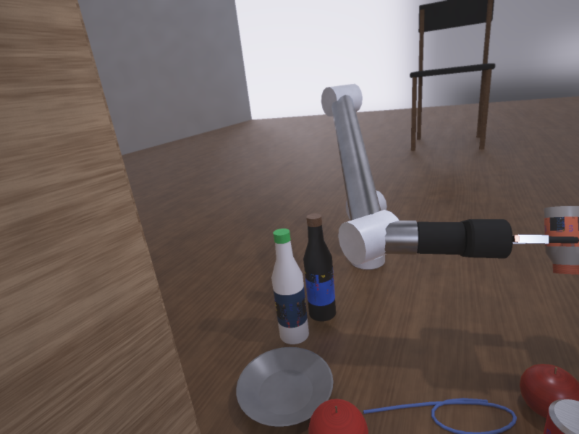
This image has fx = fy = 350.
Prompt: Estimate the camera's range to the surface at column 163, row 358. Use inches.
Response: 14.1 inches

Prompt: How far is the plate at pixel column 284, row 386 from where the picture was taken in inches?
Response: 23.2 inches

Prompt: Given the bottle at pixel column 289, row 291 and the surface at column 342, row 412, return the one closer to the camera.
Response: the surface at column 342, row 412

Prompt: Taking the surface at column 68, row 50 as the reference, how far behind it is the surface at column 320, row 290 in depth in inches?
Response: 18.2 inches

